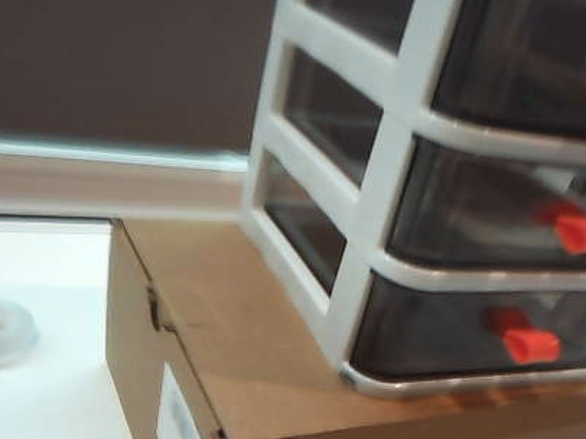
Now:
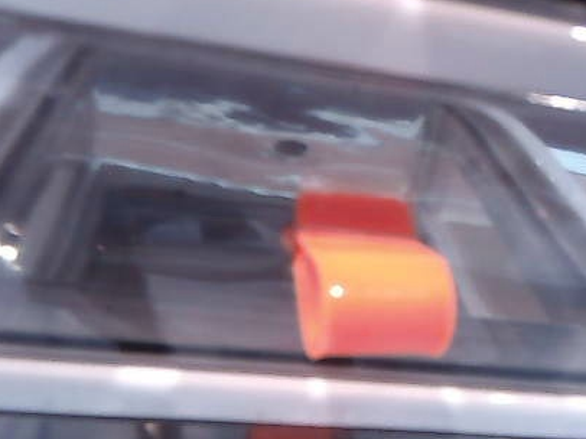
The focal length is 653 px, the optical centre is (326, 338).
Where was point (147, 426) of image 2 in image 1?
[485, 297]
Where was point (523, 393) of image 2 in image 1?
out of view
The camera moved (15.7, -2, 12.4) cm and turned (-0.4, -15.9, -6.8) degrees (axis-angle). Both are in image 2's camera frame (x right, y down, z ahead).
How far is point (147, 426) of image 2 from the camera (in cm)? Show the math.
In image 1: (485, 297)
Lens distortion: small
Corrected for the turn = (485, 297) rotated by (0.4, 15.9, 6.8) degrees = (701, 320)
Parallax in x = 701 - 147 = 554 px
Pixels from centre = 701 - 326 = 375 px
Depth = (focal length · move right - pixels from centre · move ahead) / parallax = (653 · 15.7 - 375 · 12.4) / 554 = (10252.1 - 4650) / 554 = 5602.1 / 554 = 10.1 cm
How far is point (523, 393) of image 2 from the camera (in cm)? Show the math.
In image 1: out of view, so can't triangulate
Estimated depth ≈ 10.9 cm
